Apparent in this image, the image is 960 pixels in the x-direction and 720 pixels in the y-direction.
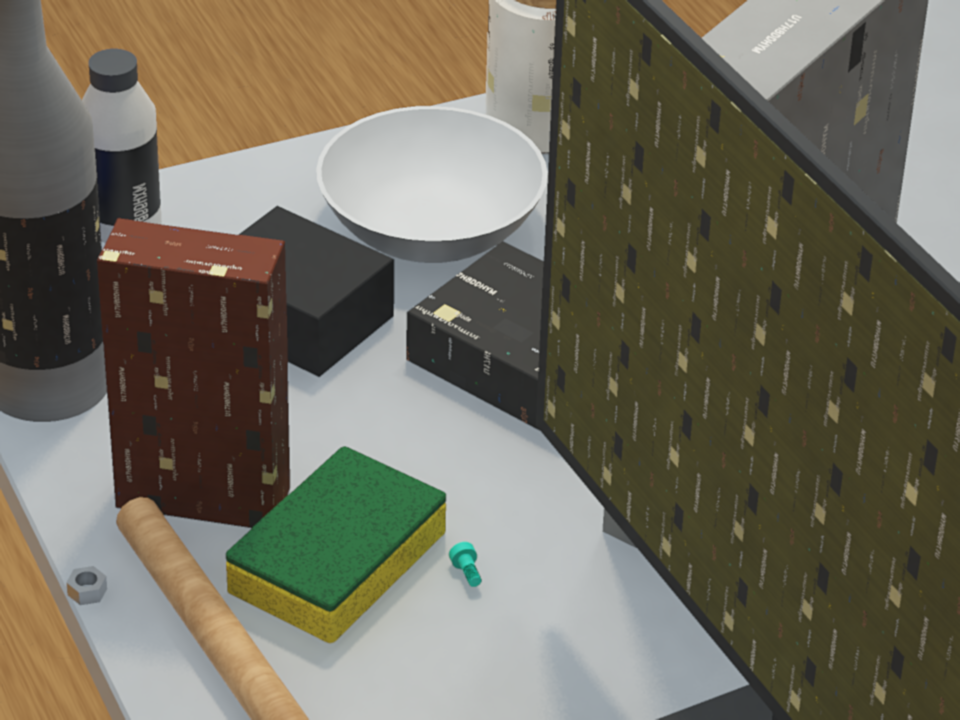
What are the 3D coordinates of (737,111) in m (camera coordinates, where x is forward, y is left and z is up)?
(1.274, -0.113, 0.109)

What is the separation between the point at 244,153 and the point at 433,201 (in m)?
0.139

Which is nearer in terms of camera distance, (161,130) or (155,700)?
(155,700)

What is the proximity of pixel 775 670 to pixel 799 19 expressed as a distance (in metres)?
0.354

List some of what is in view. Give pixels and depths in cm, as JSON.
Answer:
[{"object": "sponge", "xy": [336, 544], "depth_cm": 160.0}, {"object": "bolt", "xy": [466, 561], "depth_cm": 162.1}]

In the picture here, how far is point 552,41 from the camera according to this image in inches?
74.18

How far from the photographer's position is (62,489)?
167.6cm

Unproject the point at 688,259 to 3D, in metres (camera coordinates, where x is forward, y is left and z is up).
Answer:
(1.356, -0.097, 0.047)

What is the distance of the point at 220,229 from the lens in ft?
6.148

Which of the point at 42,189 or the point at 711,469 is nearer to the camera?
the point at 711,469

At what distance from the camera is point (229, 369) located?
1582 mm

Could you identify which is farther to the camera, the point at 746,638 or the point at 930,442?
the point at 746,638

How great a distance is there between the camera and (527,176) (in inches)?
73.77

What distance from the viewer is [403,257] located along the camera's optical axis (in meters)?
1.823

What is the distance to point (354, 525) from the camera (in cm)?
161.3

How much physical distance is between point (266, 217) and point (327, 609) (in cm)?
33.3

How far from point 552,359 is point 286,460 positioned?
0.669 ft

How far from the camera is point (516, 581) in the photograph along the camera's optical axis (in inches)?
64.00
